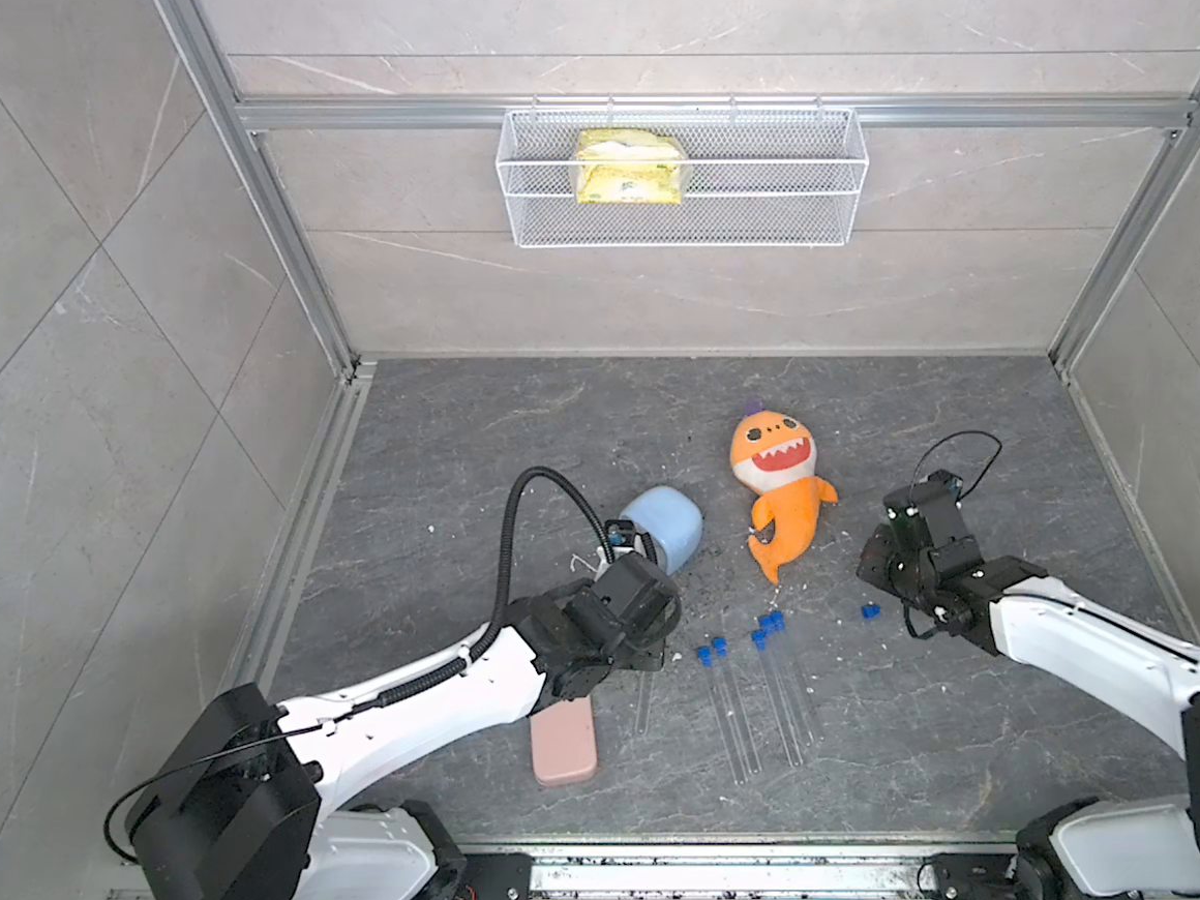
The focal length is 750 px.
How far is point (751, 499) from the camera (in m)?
1.033
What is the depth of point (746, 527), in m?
1.031
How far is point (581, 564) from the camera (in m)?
0.998
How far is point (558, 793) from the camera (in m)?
0.816
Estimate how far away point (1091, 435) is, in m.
1.202
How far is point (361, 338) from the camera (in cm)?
124.8
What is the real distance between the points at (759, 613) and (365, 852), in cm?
52.7
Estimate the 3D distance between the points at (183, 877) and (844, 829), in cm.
61.7
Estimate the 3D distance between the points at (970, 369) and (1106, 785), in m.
0.627
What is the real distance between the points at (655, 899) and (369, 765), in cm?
44.5
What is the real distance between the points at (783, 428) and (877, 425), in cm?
20.1
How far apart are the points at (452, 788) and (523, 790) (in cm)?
7.9
